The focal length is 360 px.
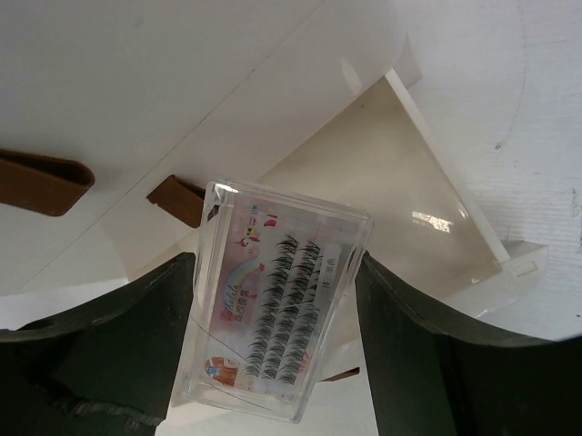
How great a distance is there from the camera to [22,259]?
174mm

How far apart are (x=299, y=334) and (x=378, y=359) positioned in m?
0.044

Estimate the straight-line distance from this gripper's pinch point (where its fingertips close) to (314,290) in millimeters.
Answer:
19

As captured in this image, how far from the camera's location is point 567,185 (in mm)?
210

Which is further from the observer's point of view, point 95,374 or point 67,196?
point 67,196

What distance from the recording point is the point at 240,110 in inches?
5.87

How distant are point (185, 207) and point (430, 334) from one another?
143 mm

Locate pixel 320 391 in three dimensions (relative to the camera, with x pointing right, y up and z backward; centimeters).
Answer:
(2.3, -13.3, -27.9)

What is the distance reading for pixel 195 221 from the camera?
0.192 meters

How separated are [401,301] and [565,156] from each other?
18.8cm

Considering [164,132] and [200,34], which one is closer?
[200,34]

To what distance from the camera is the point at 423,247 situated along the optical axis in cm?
24.6

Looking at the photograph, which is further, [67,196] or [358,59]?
[358,59]

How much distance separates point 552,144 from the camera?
0.213 metres

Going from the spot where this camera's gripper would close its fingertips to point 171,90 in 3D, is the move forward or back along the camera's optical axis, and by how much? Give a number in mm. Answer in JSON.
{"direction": "back", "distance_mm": 31}

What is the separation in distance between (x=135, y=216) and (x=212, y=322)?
3.02 inches

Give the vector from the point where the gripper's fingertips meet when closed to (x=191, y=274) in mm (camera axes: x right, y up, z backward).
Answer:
(-33, -4, 8)

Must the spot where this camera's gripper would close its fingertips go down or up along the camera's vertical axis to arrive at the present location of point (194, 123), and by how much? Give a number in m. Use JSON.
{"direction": "up", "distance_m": 0.056}

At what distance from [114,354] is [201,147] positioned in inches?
3.98

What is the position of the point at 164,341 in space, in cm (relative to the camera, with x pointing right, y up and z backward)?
(-4.0, -3.7, -11.3)

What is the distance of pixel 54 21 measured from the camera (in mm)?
80

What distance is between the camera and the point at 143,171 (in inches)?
6.04

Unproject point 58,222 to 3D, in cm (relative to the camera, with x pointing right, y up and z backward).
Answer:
(-10.4, 0.1, -15.7)

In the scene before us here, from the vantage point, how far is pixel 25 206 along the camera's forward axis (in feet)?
0.398

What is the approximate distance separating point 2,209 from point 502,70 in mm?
277

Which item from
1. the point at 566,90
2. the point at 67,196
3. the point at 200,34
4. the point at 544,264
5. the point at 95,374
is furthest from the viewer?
the point at 566,90

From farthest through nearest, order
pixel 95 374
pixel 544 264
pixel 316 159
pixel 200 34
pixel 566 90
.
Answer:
pixel 316 159 > pixel 566 90 > pixel 544 264 > pixel 200 34 > pixel 95 374
